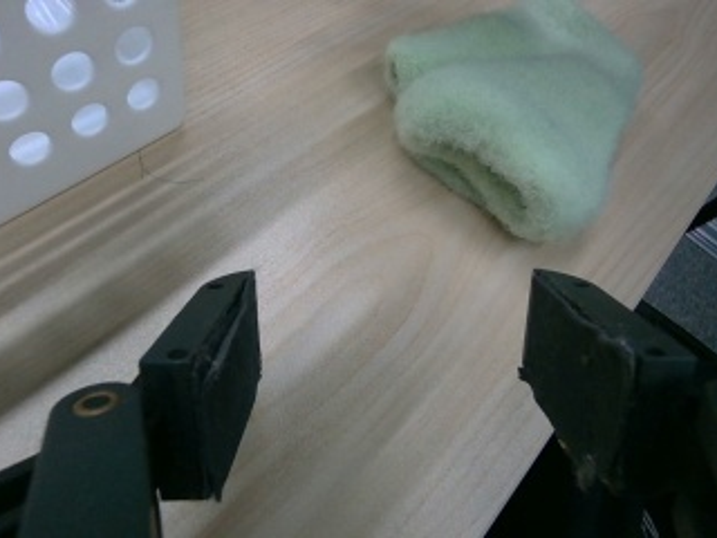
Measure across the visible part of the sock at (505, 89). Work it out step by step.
Real size ≈ 7.6 cm
Opposite edges: (427, 31), (610, 168)
Size in the image = sqrt((610 - 427)^2 + (168 - 31)^2) = 229 px
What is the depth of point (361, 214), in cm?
15.0
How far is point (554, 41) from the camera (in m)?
0.181
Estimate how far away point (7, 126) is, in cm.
10.3
